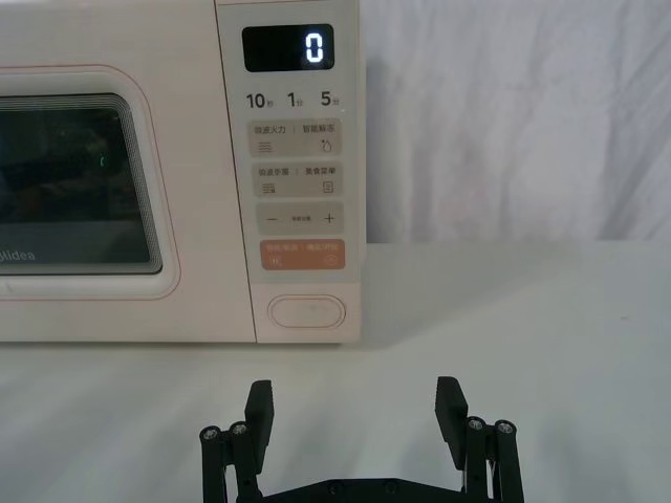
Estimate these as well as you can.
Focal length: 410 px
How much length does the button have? 2.2 inches.
